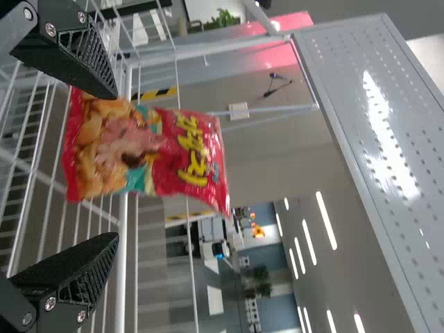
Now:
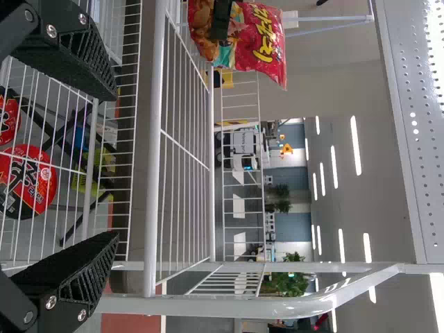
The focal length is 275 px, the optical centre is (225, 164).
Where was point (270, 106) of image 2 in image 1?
[233, 194]
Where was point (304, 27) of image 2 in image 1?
[254, 117]
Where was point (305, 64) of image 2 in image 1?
[261, 151]
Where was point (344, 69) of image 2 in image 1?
[300, 153]
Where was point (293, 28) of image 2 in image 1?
[244, 119]
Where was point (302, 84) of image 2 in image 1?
[261, 171]
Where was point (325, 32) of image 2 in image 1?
[276, 120]
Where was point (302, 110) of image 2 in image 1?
[266, 195]
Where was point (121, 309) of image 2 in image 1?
out of view
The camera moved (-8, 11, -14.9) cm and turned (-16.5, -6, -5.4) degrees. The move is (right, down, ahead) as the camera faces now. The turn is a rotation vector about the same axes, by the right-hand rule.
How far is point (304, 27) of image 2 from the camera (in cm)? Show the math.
Same point in image 1: (254, 117)
Lens distortion: small
With the camera's turn undone = (254, 117) rotated by (16.5, 6, 5.4) degrees = (297, 32)
Shift in x = 297 − 304 = -7 px, too small to triangulate
Estimated depth ≈ 168.0 cm
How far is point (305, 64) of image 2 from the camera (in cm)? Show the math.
Same point in image 1: (261, 151)
Lens distortion: small
With the camera's turn undone = (261, 151) rotated by (16.5, 6, 5.4) degrees = (299, 72)
Shift in y = 72 − 64 = 8 px, too small to triangulate
Estimated depth ≈ 161.8 cm
